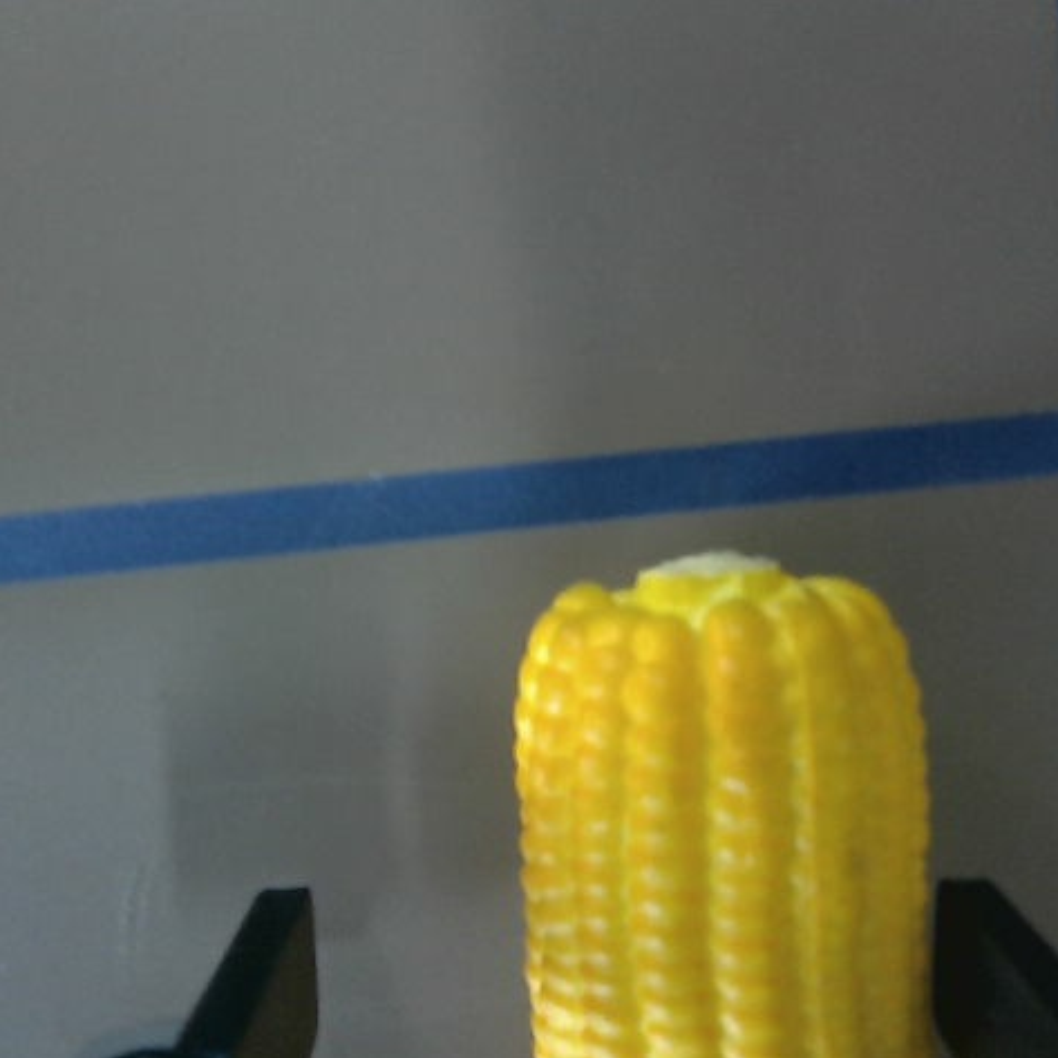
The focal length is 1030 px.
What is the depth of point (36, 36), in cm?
15.5
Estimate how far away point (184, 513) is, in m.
0.160
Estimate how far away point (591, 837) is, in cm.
12.6
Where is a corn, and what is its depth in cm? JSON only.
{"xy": [721, 775], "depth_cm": 12.2}
